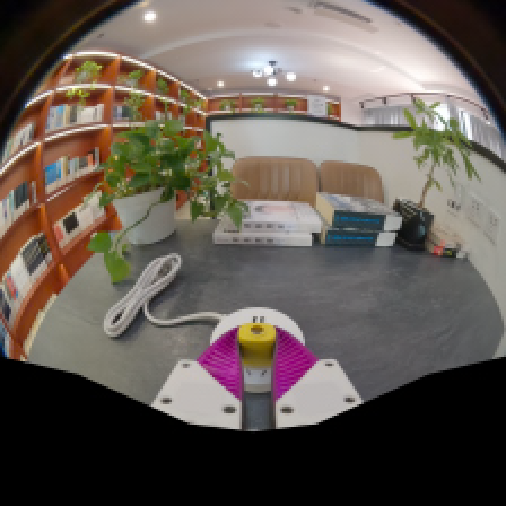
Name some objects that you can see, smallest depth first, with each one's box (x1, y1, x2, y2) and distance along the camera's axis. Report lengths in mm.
1. potted green leafy plant: [88, 120, 246, 282], 307 mm
2. blue and black book: [316, 192, 402, 233], 382 mm
3. white book: [212, 219, 312, 246], 421 mm
4. white book: [221, 201, 323, 233], 439 mm
5. brown leather chair: [230, 156, 319, 206], 854 mm
6. brown leather chair: [319, 160, 384, 203], 919 mm
7. potted green leafy plant: [285, 99, 298, 113], 3570 mm
8. potted green leafy plant: [251, 97, 264, 113], 3608 mm
9. potted green leafy plant: [219, 99, 237, 113], 3628 mm

